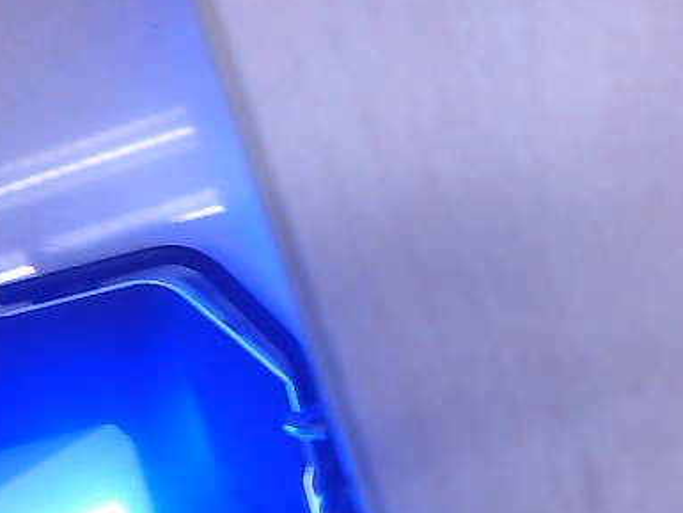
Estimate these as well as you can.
Input: What is the true 3D distance from pixel column 421, row 235 to pixel column 277, row 141 in inches? Number only.
Output: 0.5
Input: Please determine how far apart pixel column 259, row 78 and pixel column 451, row 307 are. Measure in inches. Number only.
Output: 0.9
Input: What is the depth value of pixel column 421, row 235 in inches? Number only.
Output: 2.5
Input: how far away is pixel column 451, row 307 from the camera in this shot
Measure in inches. Number only.
Output: 2.5
Input: Camera-to-pixel column 277, row 141 range in inches? Number only.
Output: 2.5
Input: In the actual world, pixel column 529, row 384 is how far from pixel column 588, row 316 in inches? Number only.
Output: 0.3
